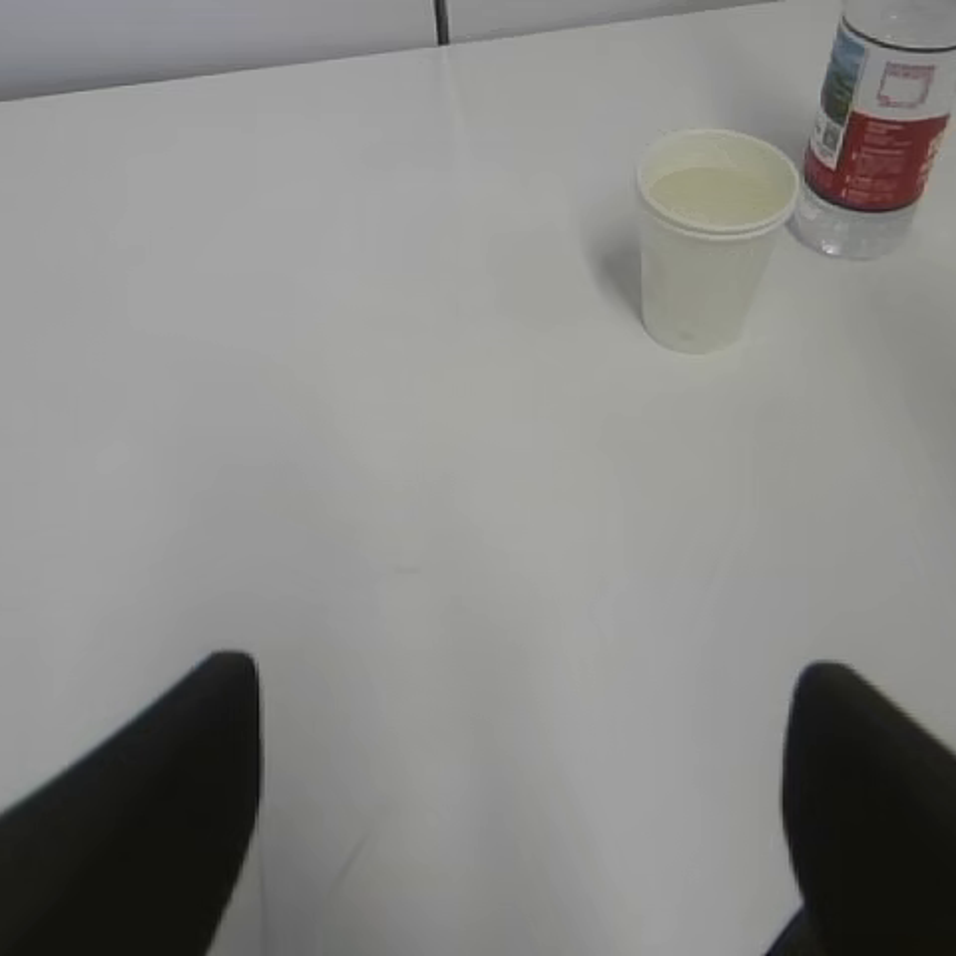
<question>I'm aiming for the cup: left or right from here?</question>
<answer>Right</answer>
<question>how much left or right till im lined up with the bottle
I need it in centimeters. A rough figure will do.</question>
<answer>17 cm to the right</answer>
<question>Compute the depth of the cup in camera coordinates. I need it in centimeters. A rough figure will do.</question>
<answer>42 cm</answer>
